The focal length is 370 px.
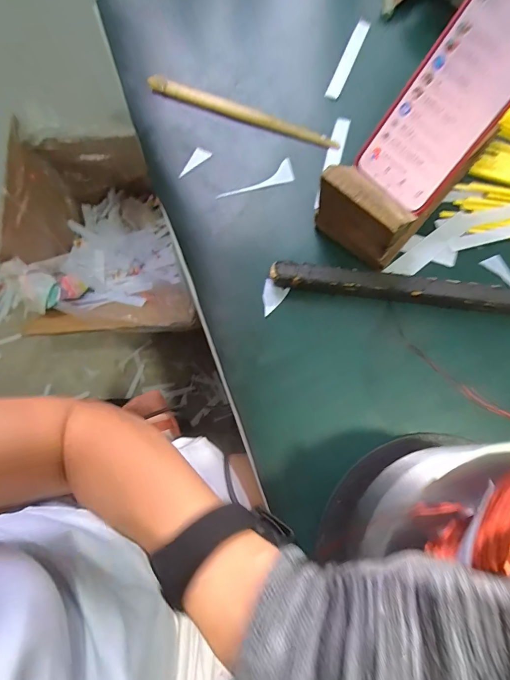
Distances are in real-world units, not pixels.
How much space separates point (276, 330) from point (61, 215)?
0.783m

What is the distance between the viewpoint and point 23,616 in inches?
7.69

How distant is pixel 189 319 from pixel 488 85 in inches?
22.05

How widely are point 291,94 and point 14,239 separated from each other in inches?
31.01

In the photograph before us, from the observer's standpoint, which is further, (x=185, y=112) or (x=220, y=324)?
(x=185, y=112)

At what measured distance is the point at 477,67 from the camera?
12.19 inches

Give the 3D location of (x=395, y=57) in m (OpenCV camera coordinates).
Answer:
(0.192, -0.370, 0.518)

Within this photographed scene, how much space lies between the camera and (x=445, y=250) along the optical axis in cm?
35.4

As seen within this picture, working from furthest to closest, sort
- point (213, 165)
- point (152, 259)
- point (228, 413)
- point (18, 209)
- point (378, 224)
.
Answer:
point (228, 413) → point (152, 259) → point (18, 209) → point (213, 165) → point (378, 224)

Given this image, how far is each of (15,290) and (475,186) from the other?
120.7cm

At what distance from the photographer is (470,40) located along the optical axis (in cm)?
31.2

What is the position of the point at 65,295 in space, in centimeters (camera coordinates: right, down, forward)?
(-37.0, -7.9, 79.5)

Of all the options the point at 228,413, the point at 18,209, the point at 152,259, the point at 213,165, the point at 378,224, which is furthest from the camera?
the point at 228,413

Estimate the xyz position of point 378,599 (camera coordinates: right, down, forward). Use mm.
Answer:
(43, 89, 114)

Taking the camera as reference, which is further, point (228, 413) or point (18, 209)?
point (228, 413)

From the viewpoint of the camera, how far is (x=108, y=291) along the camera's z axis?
857 millimetres

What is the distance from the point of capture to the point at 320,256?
376 mm

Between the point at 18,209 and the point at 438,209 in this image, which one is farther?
the point at 18,209

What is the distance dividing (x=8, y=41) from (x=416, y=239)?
0.662 m

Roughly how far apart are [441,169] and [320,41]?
2.737ft

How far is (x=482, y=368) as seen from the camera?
0.306 m

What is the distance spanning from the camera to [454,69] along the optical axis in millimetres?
317

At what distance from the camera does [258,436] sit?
32.3 centimetres
